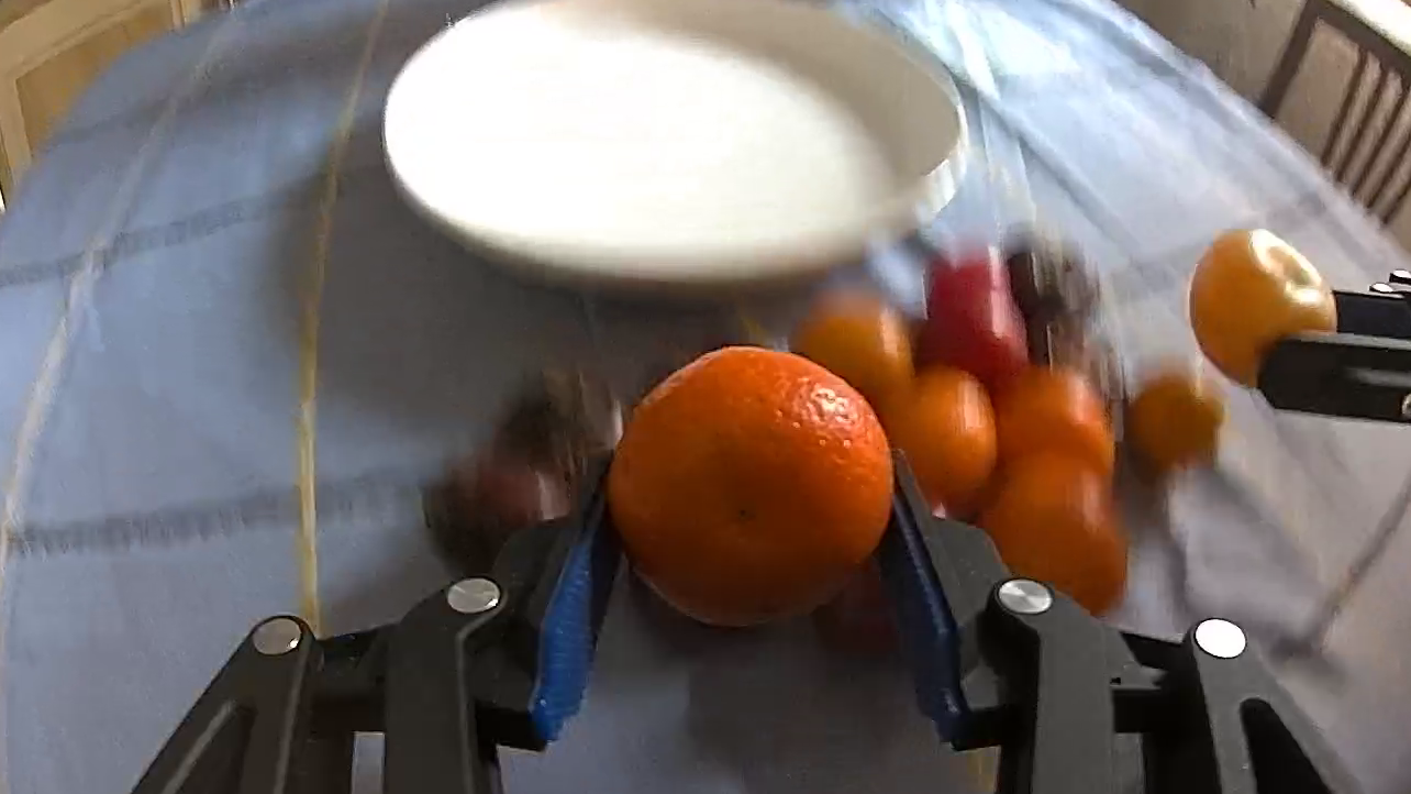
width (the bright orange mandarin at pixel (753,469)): 1.7 inches
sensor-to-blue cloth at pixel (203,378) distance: 7.5 inches
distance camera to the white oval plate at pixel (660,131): 11.9 inches
